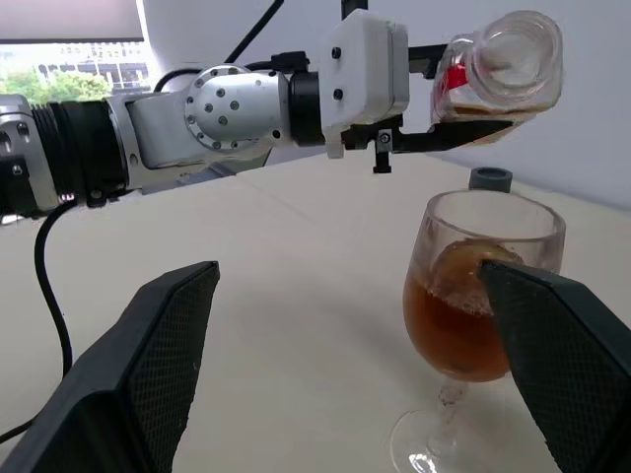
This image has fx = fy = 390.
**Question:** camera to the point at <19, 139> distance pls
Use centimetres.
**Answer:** 20.1 centimetres.

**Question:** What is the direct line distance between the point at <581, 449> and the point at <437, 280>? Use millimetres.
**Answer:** 127 millimetres.

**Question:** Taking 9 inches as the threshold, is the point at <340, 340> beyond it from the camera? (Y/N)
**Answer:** Y.

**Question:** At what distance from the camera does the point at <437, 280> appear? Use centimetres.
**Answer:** 19.0 centimetres.

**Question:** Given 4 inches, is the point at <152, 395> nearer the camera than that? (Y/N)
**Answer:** Y.

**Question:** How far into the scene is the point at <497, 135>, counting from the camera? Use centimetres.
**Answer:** 21.9 centimetres.

